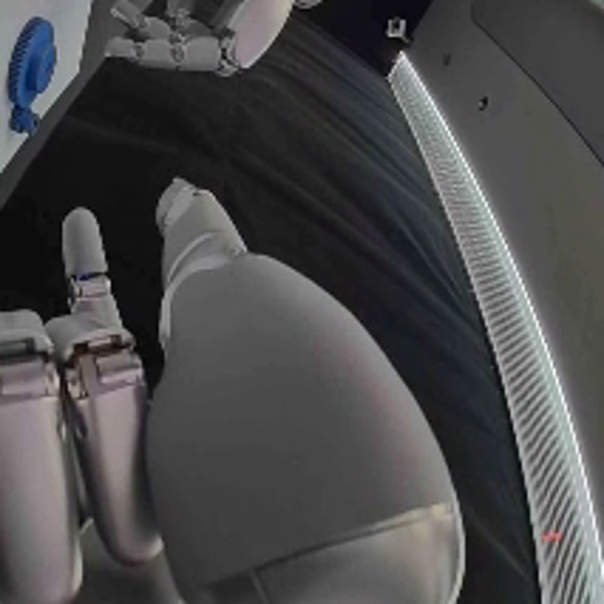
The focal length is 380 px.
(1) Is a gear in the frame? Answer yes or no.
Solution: Yes
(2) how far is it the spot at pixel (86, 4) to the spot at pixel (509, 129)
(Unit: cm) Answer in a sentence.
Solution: The distance of the spot at pixel (86, 4) from the spot at pixel (509, 129) is about 256.7 centimetres.
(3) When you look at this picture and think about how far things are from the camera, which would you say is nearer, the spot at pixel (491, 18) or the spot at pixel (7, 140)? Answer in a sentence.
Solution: Of the spot at pixel (491, 18) and the spot at pixel (7, 140), the lower depth value goes to the spot at pixel (7, 140).
